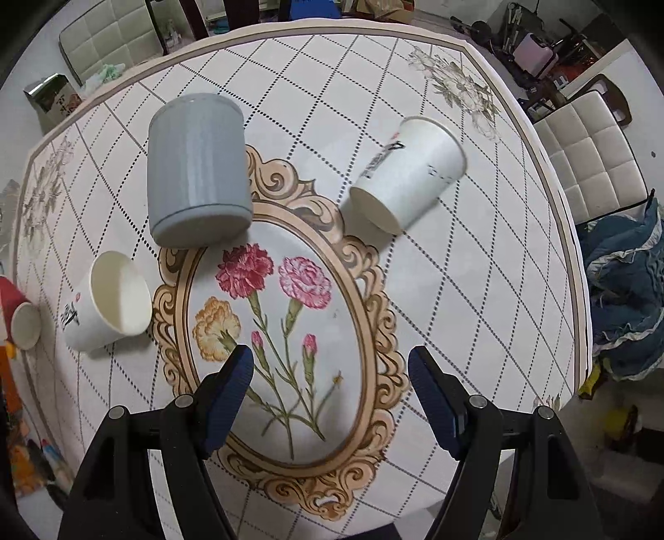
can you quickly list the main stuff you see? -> cups, a patterned table, chairs, black gripper fingers
I want to know how far the tipped white cup @ (409,172) is from the camera. Roughly is fine. -> 17 cm
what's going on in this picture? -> a two-fingered gripper is held over a round-edged table with a floral design, where a grey-blue mug and some white cups are sitting or lying.
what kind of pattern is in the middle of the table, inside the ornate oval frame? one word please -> floral
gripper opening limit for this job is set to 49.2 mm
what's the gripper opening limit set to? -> the gripper opening limit is set to 49.2 mm.
